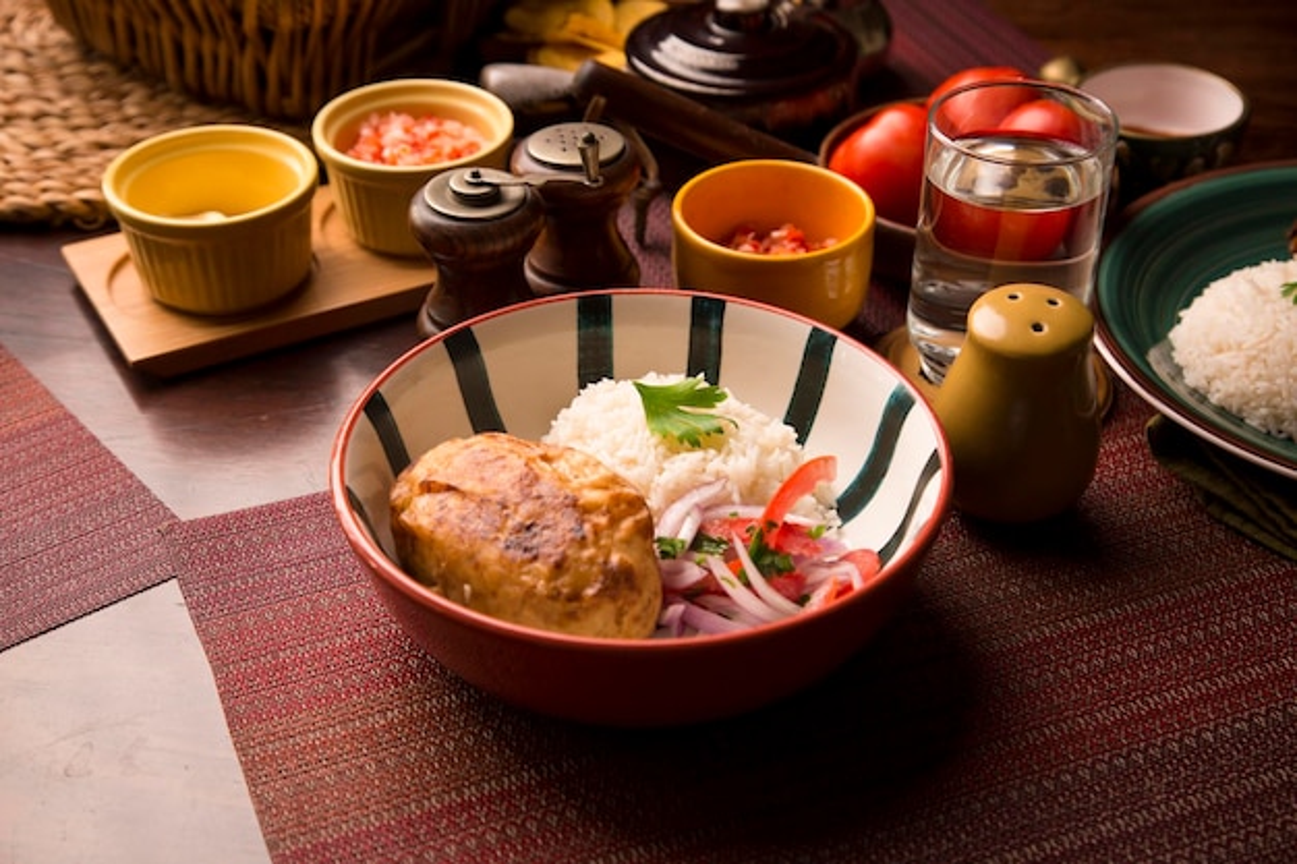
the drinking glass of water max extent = 4.8 inches
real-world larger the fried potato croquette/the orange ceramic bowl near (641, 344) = the orange ceramic bowl
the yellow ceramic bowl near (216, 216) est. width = 3.4 inches
